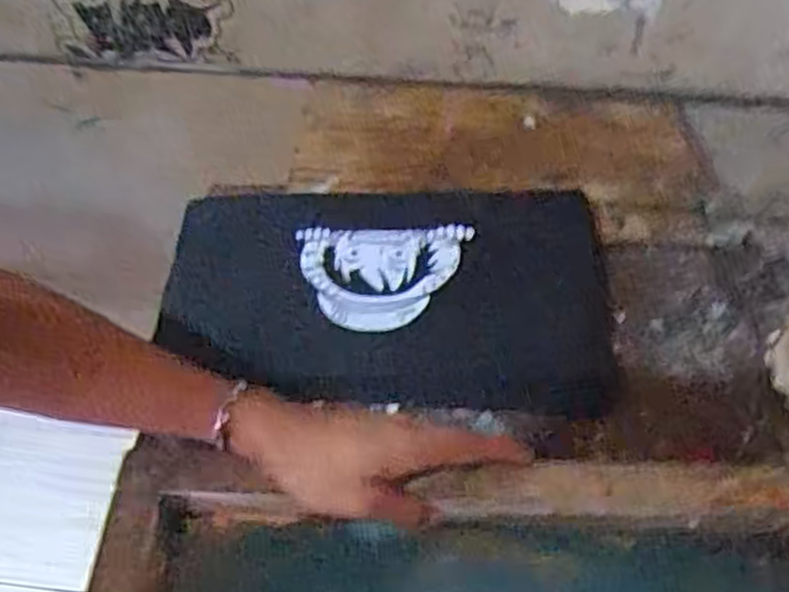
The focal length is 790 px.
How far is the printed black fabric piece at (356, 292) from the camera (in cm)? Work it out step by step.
Opposite edges: (160, 306), (608, 303)
Real size ≈ 34.9 cm
Size in the image = √((608 - 160)² + (306 - 303)²) = 448 px
Distance from the camera = focal length × real size / size in the image = 790 × 34.9 / 448 = 61.5 cm
